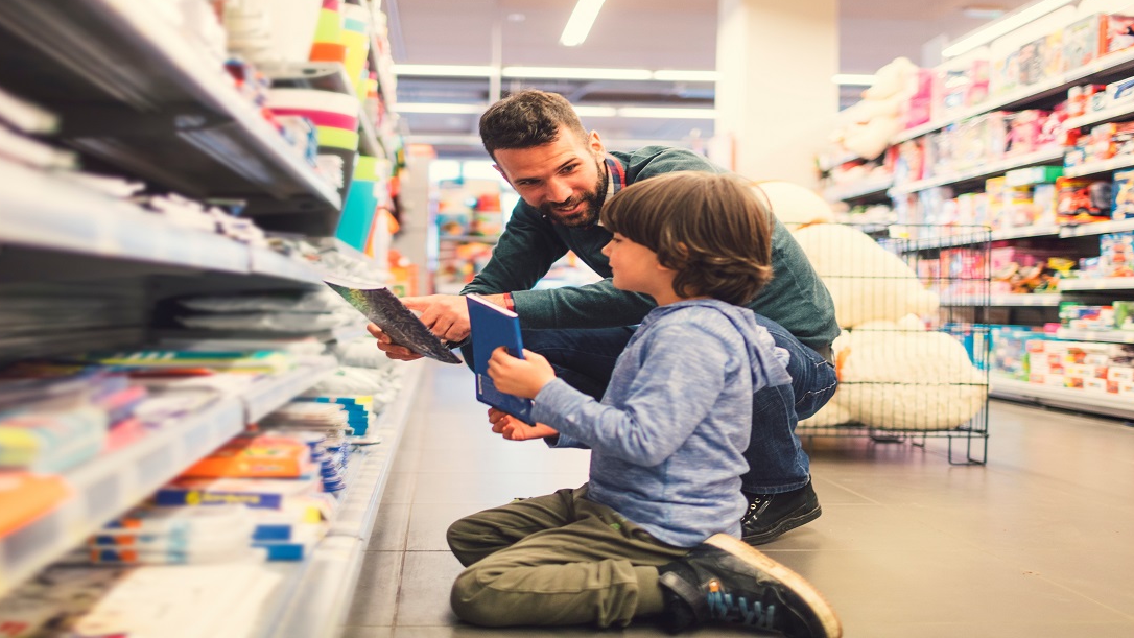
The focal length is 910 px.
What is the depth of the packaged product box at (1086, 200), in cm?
466.4
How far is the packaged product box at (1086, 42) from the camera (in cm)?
460.5
